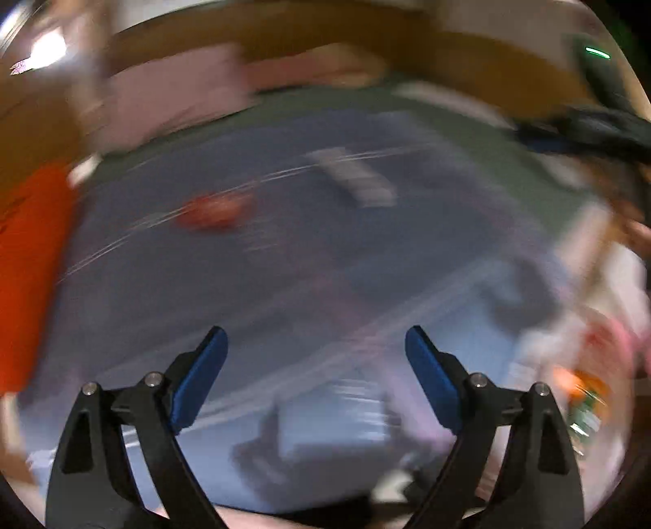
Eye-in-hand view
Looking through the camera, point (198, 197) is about 13.5 inches away.
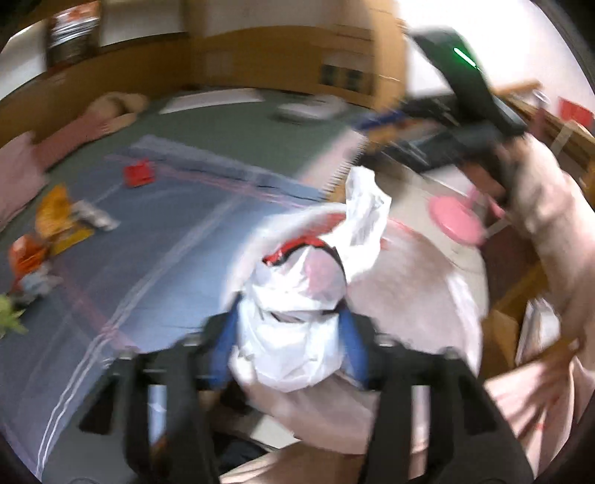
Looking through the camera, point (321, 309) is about 4.1 inches away.
